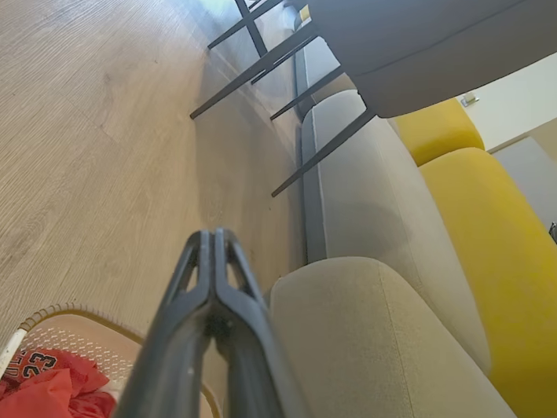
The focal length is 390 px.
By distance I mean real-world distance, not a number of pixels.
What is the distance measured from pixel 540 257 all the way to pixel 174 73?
143.8 centimetres

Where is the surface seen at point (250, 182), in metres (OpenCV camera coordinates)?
(-0.092, -0.085, 1.210)

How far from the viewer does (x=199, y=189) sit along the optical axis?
0.96 meters

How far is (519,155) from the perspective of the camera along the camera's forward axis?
2.28m

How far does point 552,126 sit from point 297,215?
1.83 metres

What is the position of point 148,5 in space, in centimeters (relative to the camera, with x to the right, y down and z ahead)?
(-42.5, -67.6, 118.2)

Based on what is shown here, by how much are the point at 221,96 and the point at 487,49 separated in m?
0.66

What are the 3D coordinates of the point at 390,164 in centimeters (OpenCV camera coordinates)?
(37.5, -15.4, 136.1)

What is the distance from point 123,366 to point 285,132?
4.478ft

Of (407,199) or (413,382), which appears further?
(407,199)

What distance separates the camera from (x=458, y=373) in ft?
2.28

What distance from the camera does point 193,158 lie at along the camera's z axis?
100.0 cm

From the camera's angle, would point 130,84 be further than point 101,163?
Yes

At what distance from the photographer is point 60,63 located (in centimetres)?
73.9

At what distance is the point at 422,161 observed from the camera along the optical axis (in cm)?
216.3

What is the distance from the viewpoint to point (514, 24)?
2.889ft

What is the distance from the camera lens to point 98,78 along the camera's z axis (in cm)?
81.7

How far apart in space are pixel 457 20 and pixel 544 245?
105.9 cm

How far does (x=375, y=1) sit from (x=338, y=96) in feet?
2.92

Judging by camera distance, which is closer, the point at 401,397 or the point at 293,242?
the point at 401,397

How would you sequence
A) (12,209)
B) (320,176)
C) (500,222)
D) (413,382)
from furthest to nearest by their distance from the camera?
(500,222) → (320,176) → (413,382) → (12,209)

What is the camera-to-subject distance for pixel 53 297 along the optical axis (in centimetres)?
52.2

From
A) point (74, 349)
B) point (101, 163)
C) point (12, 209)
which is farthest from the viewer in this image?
point (101, 163)
